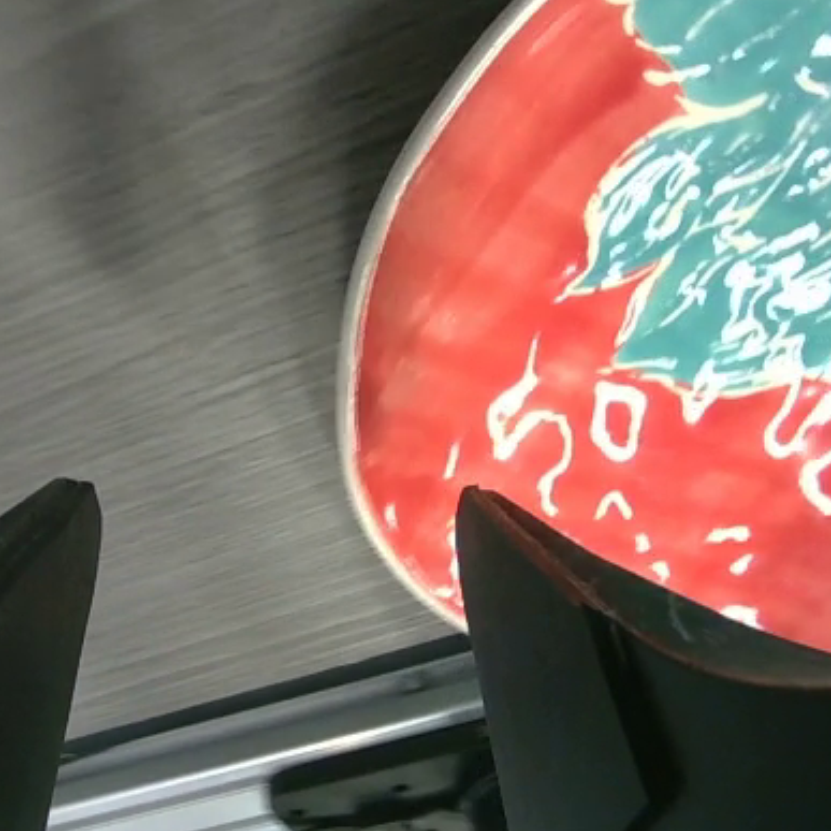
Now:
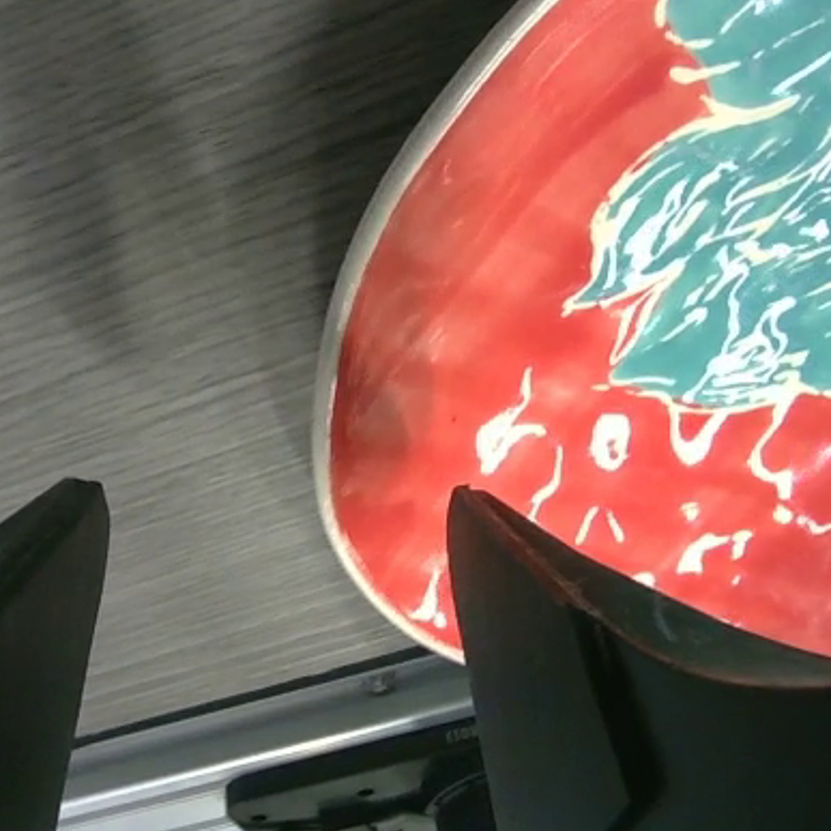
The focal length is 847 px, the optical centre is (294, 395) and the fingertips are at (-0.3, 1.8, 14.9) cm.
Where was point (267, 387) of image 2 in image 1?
[300, 374]
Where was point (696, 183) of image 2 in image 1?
[679, 176]
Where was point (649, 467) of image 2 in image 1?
[657, 450]
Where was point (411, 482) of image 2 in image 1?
[430, 463]
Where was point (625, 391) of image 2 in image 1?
[629, 375]
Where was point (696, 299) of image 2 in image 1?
[690, 284]
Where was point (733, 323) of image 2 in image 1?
[727, 307]
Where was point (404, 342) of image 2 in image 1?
[417, 325]
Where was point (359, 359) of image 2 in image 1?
[378, 334]
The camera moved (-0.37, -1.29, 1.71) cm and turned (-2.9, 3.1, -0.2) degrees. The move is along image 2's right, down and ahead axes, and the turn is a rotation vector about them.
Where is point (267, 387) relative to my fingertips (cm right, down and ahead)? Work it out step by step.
In image 1: (300, 374)
Lens distortion: small
Corrected for the turn = (300, 374) rotated by (2.9, -3.1, 0.2) degrees = (254, 331)
Parallax in y = 331 - 387 = -56 px
Pixels from centre = 331 - 395 = -64 px
Depth = (focal length * move down - pixels from centre * move ahead) / parallax = (847 * (-1.29) - (-64) * 1.71) / (-56) = (-1092.63 - (-109.44)) / (-56) = -983.19 / (-56) = 17.6 cm
Right of the camera = (x - centre x) * depth / focal length = (267 - 294) * 17.6 / 847 = -0.6 cm
Down from the camera = (y - centre y) * depth / focal length = (387 - 395) * 17.6 / 847 = -0.2 cm
Offset = (right, down, depth) - fingertips = (-0.6, -0.2, 17.6) - (-0.3, 1.8, 14.9) = (-0.3, -2.0, 2.7) cm
Between the fingers? no
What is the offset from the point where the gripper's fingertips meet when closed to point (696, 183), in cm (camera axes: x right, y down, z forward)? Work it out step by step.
In image 1: (679, 176)
Lens distortion: small
Corrected for the turn = (679, 176) rotated by (2.9, -3.1, 0.2) degrees = (631, 136)
Parallax in x = 631 - 696 = -65 px
Pixels from centre = 631 - 294 = 337 px
Depth = (focal length * move right - pixels from centre * move ahead) / parallax = (847 * (-0.37) - 337 * 1.71) / (-65) = (-313.39 - 576.27) / (-65) = -889.66 / (-65) = 13.7 cm
Right of the camera = (x - centre x) * depth / focal length = (696 - 294) * 13.7 / 847 = 6.5 cm
Down from the camera = (y - centre y) * depth / focal length = (183 - 395) * 13.7 / 847 = -3.4 cm
Offset = (right, down, depth) - fingertips = (6.5, -3.4, 13.7) - (-0.3, 1.8, 14.9) = (6.8, -5.2, -1.2) cm
Between the fingers? no
